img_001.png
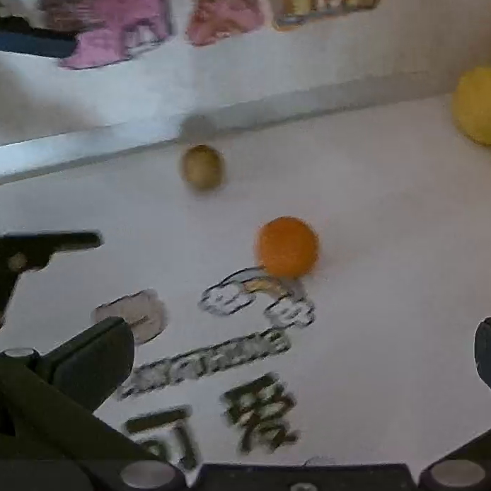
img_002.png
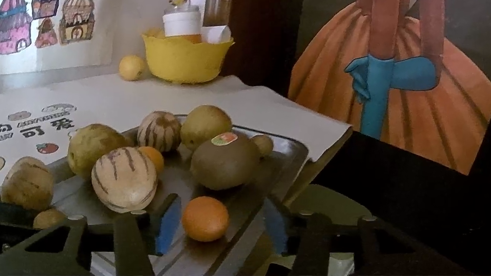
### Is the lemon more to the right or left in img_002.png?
left

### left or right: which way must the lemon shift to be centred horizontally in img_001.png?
left

